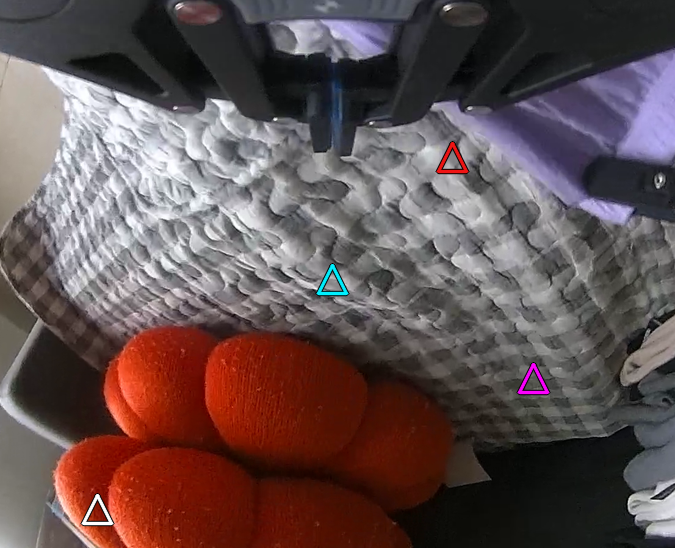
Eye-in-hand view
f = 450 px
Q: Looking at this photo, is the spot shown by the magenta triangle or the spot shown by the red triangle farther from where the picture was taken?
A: spot shown by the magenta triangle
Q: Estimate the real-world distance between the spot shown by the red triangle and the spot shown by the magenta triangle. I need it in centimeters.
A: 23.2
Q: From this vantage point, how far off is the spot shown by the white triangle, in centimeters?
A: 31.1
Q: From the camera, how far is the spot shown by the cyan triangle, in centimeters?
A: 28.0
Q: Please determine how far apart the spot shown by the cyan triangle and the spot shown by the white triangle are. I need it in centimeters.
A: 28.5
